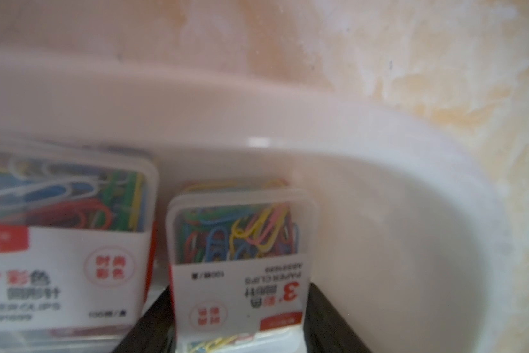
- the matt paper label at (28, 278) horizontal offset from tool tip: 61 mm left.
